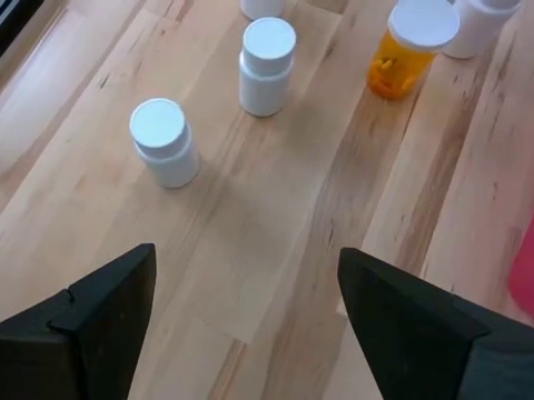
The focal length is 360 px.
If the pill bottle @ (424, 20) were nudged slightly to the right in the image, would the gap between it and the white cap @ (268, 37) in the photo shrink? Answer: No
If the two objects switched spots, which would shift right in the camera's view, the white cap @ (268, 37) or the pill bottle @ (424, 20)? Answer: The white cap
